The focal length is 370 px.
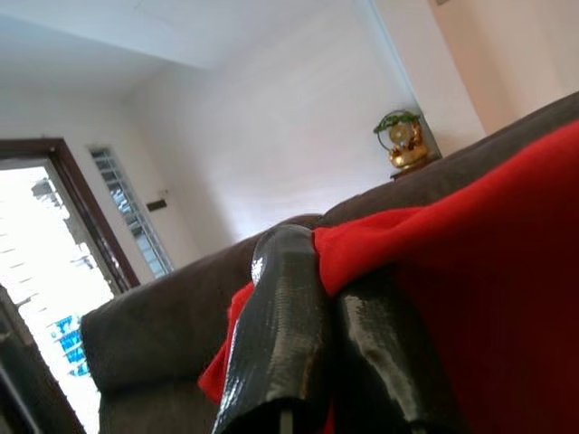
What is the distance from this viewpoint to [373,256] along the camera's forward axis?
6.4cm

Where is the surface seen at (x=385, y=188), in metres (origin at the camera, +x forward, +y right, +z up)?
(0.622, 0.159, 0.047)

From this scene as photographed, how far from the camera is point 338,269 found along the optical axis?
0.064 meters

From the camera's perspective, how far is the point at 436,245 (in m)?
0.066

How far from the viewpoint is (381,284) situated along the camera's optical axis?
0.061m

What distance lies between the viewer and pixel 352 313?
0.057 m

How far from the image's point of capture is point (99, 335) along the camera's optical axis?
34.10 inches

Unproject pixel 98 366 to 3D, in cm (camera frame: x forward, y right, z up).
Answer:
(86.9, -46.5, -36.1)

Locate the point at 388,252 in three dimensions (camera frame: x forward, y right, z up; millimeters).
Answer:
(65, 17, -6)

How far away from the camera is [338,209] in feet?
2.200

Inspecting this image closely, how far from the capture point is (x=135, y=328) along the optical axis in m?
0.808

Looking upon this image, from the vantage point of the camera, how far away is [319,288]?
6.2 centimetres

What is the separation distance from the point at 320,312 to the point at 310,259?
0.013m
